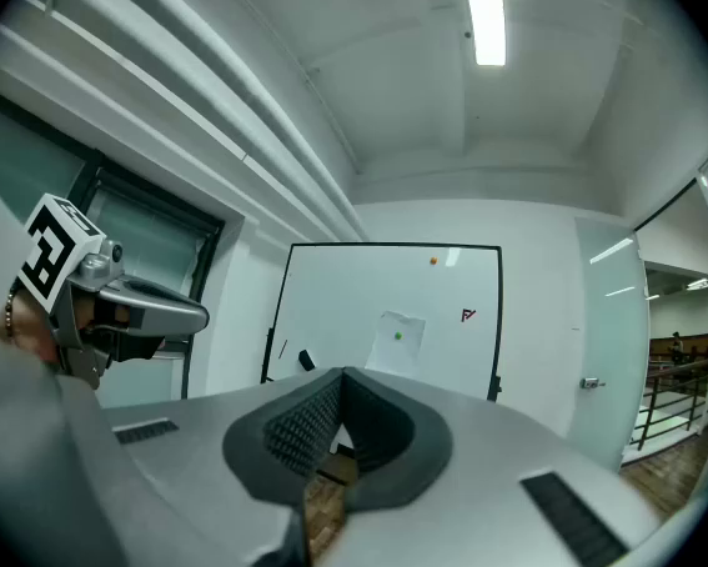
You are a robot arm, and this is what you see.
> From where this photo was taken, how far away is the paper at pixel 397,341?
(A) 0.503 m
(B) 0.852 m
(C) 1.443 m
B
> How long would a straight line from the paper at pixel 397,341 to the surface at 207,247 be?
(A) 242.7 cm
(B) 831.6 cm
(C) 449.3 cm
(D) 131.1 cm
D
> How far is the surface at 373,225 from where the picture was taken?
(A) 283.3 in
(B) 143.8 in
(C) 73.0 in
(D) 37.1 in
C
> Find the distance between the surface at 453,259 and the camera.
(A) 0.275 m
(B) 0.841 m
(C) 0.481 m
B
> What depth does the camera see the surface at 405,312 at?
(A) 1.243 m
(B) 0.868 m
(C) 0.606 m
B
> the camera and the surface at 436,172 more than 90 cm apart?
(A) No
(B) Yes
B
